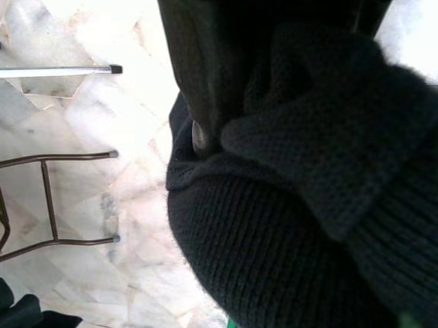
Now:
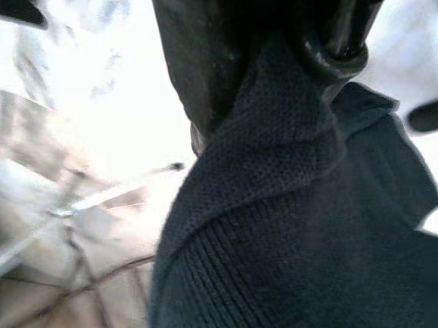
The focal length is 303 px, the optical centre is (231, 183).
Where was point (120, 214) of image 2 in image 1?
[39, 103]
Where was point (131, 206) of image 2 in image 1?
[54, 98]
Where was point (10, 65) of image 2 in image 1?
out of view
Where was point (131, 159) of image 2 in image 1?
[64, 45]
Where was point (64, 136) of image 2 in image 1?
out of view
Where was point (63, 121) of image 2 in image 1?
out of view
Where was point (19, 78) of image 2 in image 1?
out of view
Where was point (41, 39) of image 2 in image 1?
out of view
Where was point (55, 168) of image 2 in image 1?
out of view
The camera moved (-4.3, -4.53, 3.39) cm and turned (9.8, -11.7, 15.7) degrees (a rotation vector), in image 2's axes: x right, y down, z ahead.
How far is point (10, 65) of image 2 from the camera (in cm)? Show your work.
In image 1: out of view, so can't triangulate
Depth ≈ 102.4 cm
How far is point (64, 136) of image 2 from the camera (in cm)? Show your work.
In image 1: out of view, so can't triangulate
Depth ≈ 105.8 cm
